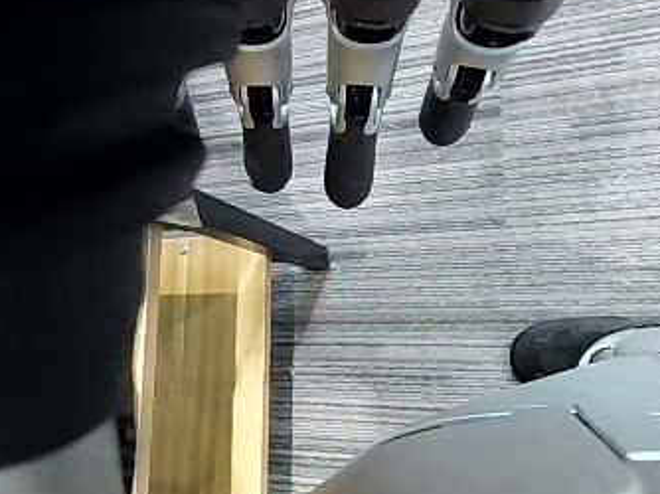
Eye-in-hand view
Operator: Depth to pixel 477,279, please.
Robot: 54.3 cm from the camera.
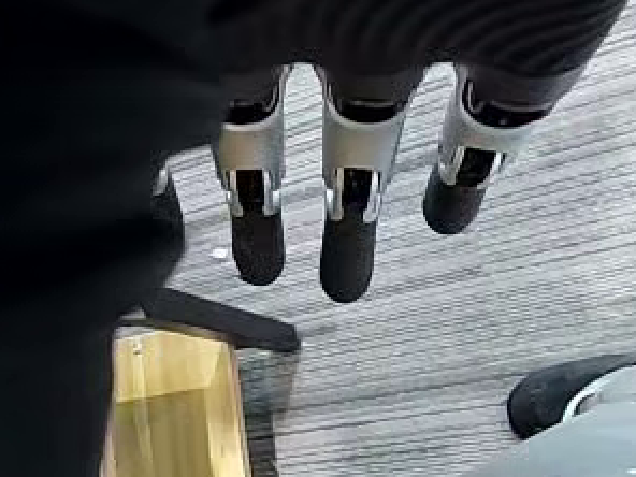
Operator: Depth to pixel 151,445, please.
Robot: 49.6 cm from the camera.
